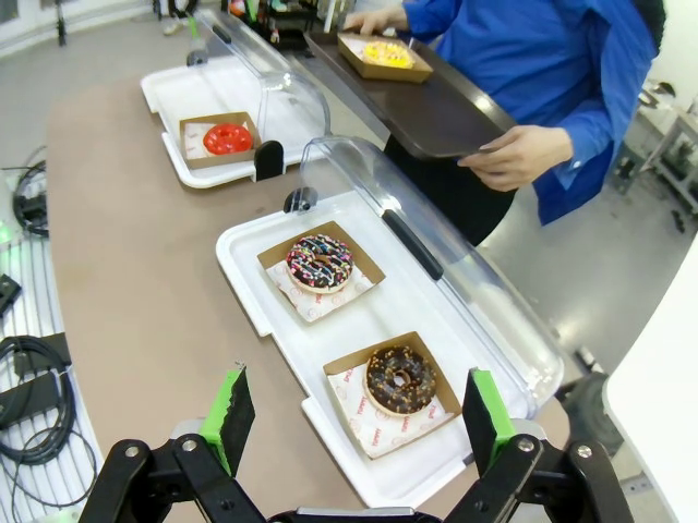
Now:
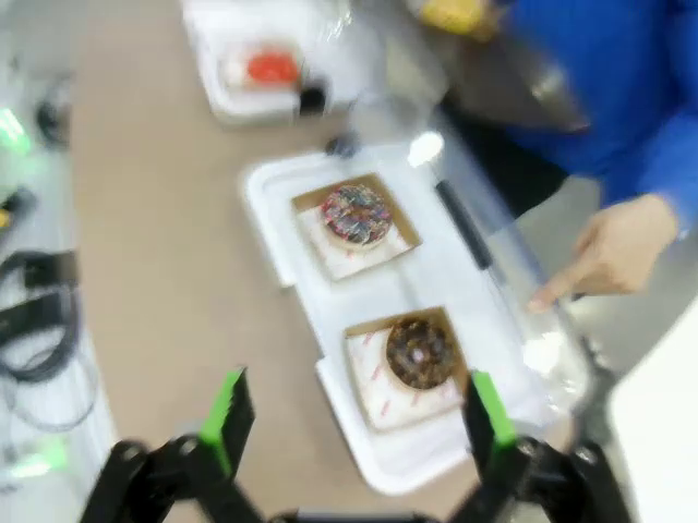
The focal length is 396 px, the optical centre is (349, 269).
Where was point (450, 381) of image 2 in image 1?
[435, 401]
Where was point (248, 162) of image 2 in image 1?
[215, 228]
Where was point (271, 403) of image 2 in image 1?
[264, 447]
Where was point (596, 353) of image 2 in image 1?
[593, 364]
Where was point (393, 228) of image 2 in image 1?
[355, 268]
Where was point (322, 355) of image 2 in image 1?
[307, 395]
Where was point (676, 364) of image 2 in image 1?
[666, 346]
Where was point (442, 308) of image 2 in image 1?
[414, 334]
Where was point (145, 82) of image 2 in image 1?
[111, 167]
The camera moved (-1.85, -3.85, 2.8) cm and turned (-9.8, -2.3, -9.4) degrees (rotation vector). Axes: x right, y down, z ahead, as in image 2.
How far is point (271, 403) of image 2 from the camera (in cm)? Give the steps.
In image 1: (264, 447)
Lens distortion: too large to triangulate
Depth by eye ~ 43.3 cm
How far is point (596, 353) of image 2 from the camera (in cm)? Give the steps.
In image 1: (593, 364)
Lens distortion: too large to triangulate
Depth by eye ~ 172.1 cm
